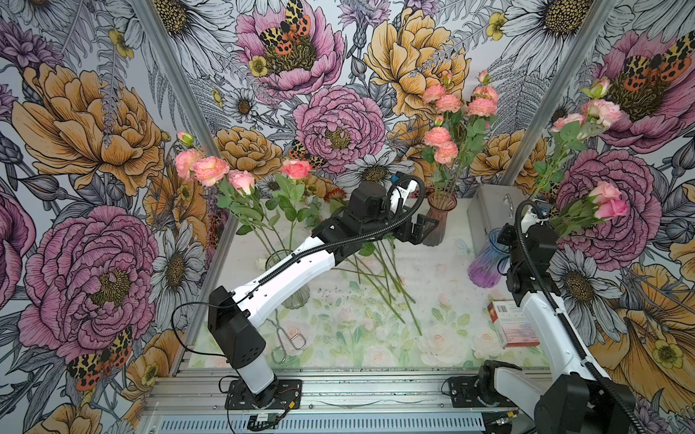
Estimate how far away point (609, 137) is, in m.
0.728
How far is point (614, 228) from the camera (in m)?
0.718
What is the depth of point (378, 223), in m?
0.589
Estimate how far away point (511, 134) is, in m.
1.037
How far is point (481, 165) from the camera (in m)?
1.148
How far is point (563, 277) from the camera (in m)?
0.892
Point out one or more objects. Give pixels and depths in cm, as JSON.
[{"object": "grey metal box", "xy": [490, 207], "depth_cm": 100.1}, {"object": "dark pink glass vase", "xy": [440, 202], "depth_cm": 98.3}]
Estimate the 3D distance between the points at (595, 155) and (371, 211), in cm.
69.8
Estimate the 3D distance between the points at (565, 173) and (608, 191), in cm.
25.0
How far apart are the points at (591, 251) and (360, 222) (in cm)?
71.5
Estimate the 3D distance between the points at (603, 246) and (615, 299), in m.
0.138
